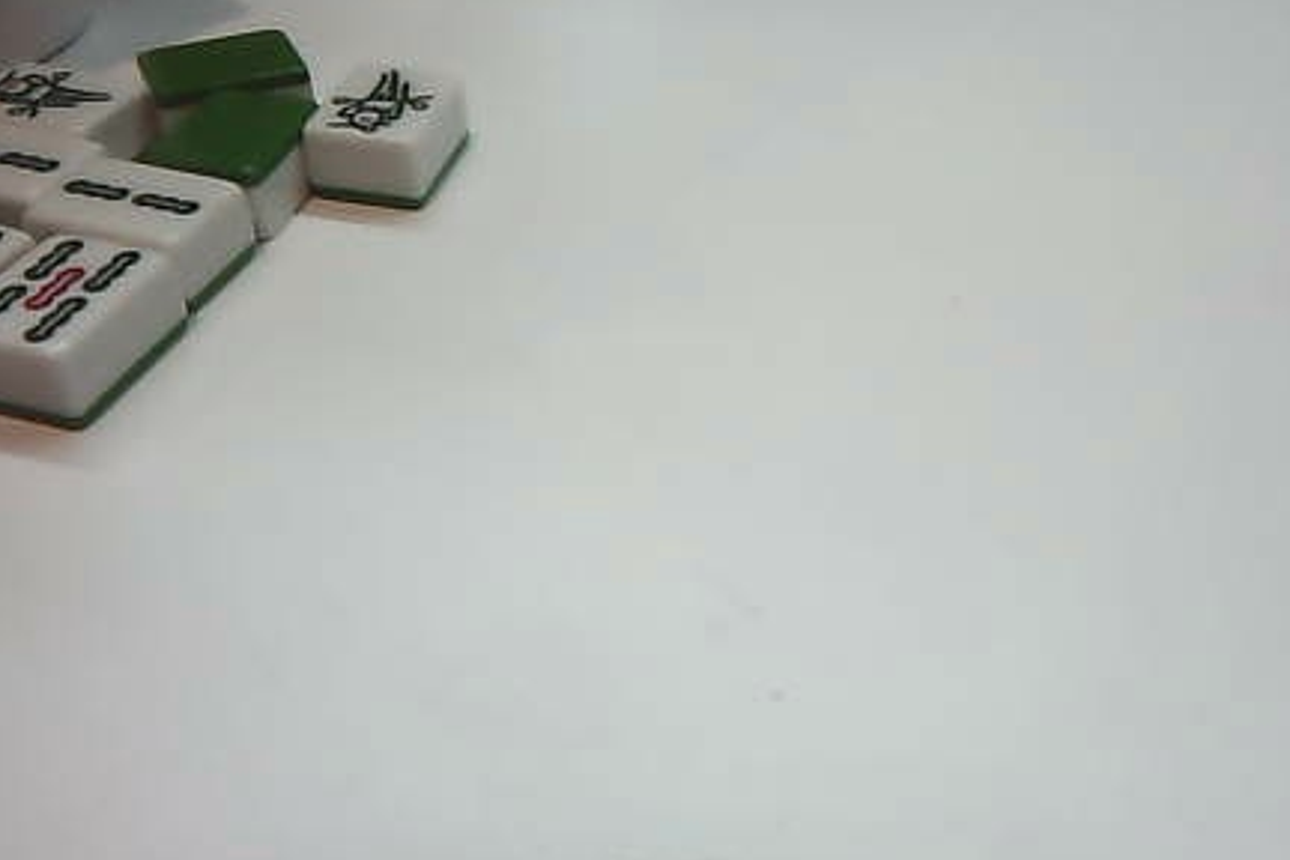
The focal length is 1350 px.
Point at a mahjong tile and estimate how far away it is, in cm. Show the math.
Location: (79, 318)
Edges: (16, 264), (117, 393)
Apparent size = sqrt((117 - 16)**2 + (393 - 264)**2) = 164 px
True size ~ 4.0 cm
Depth = focal length * true size / apparent size = 1350 * 4.0 / 164 = 32.9 cm
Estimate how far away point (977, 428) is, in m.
0.33
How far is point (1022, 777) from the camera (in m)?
0.25
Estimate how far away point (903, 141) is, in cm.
43.2
